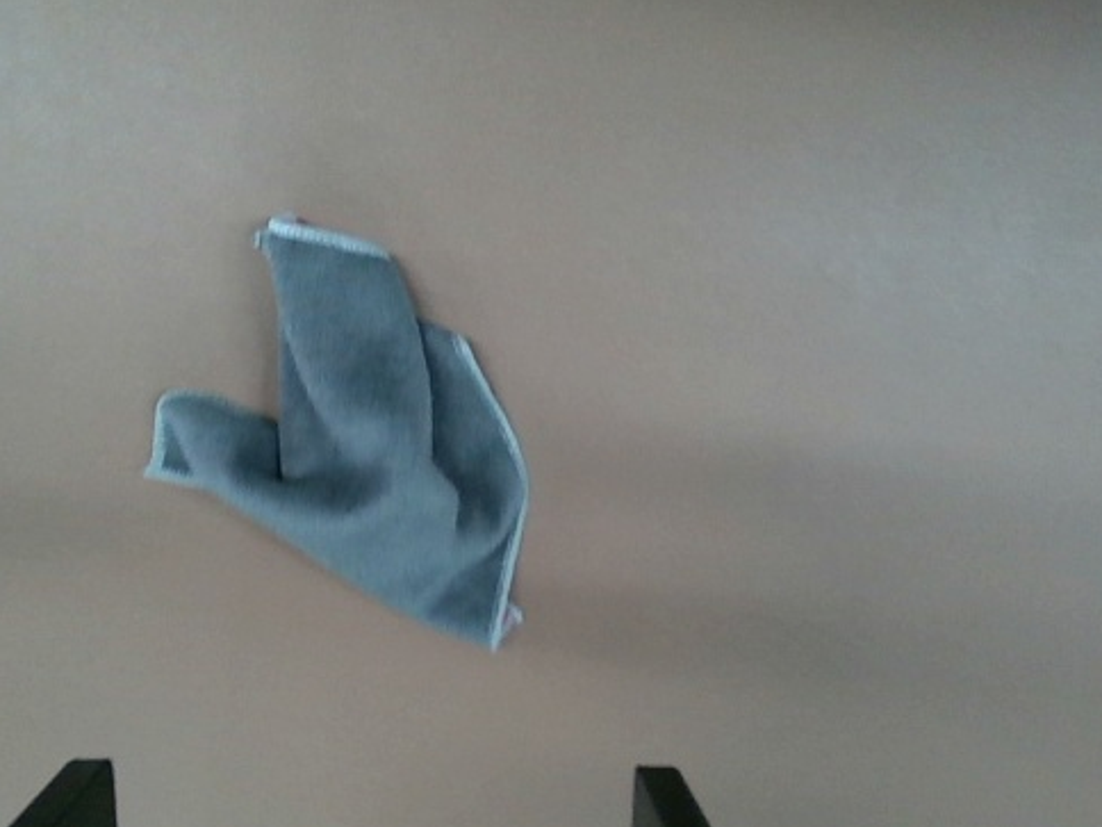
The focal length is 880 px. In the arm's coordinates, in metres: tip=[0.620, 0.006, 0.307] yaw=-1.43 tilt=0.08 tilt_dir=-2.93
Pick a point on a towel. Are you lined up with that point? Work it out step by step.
Towel: pixel (367, 447)
Going straight down, the gripper lands at: (409, 483)
Gap right in the picture ≈ -0.020 m
Gap up in the picture ≈ 0.016 m
Picture right, in the arm's axes = (cos(yaw), sin(yaw)) = (cos(-1.43), sin(-1.43)) = (0.140, -0.990)
Picture up, in the arm's axes = (-sin(yaw), cos(yaw)) = (0.990, 0.140)
Move = gap right · picture right + gap up · picture up = -0.020 · (0.140, -0.990) + 0.016 · (0.990, 0.140) = (0.013, 0.022) m
Goal = tip + move = (0.620, 0.006) + (0.013, 0.022) = (0.633, 0.028) m
Distance to move = √(0.013² + 0.022²) = 0.026 m
Lined up (within 0.02 m)? 0.026 ≥ 0.02, so no
